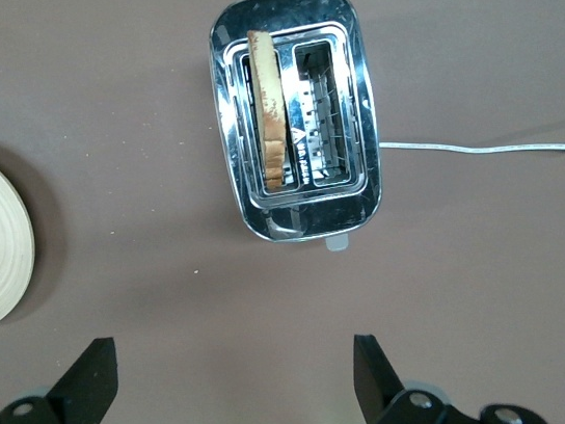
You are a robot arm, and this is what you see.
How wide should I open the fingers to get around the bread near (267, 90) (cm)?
I'd estimate 2.4 cm.

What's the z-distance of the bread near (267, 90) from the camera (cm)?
32.2 cm, roughly.

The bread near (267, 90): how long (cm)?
It's about 14.6 cm long.

